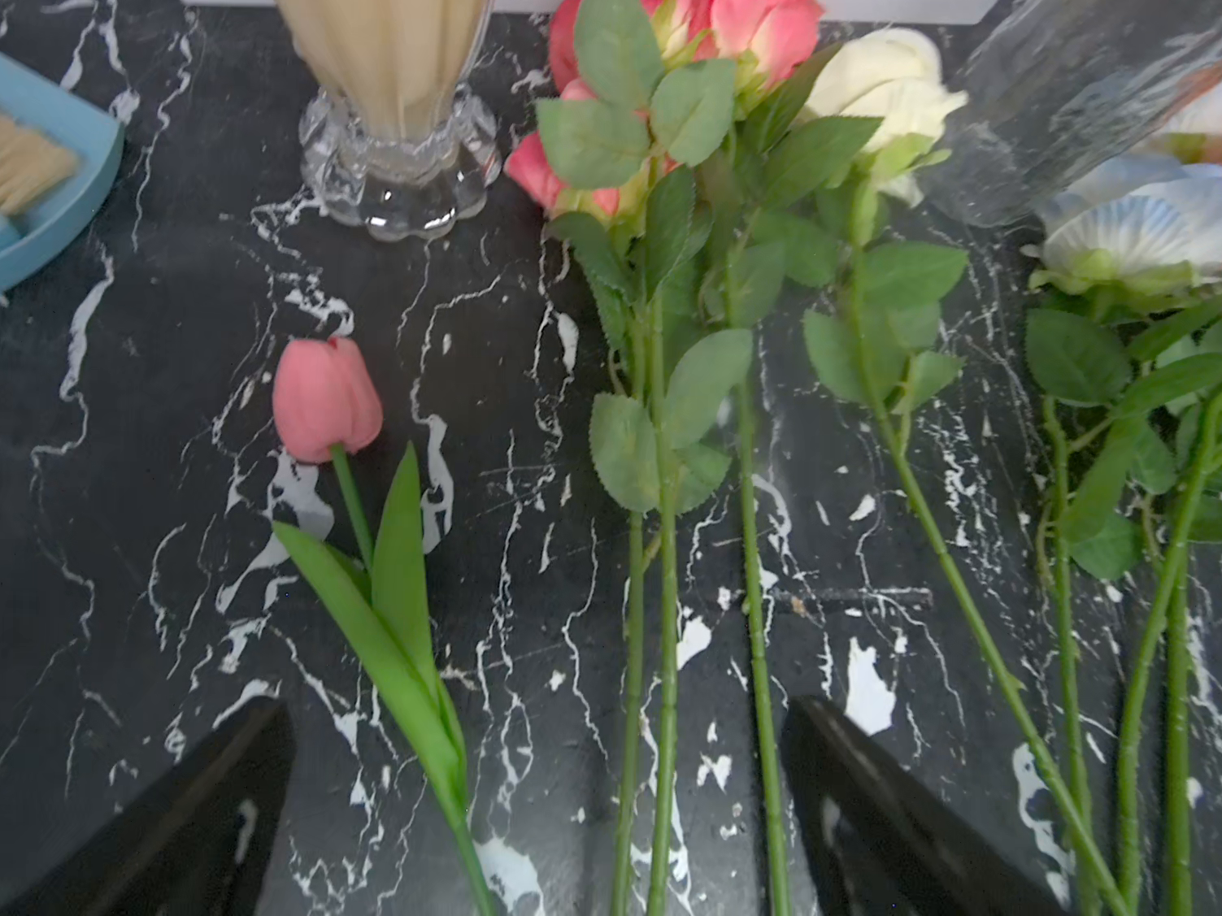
Someone facing the camera is told to glance toward the stem at (340, 453). With 12 o'clock straight ahead, should they glance nearer 3 o'clock or 9 o'clock?
3 o'clock
Moving the pink tulip at (323, 392) the least distance sideways to touch a side border, which border, left or right, would it touch?
left
If the robot shifts sideways to the camera's left, does it go toward or away from the stem at (340, 453)?
toward
To slide the pink tulip at (323, 392) toward the centre of the photo, which side of it should you push on, left or right?
left
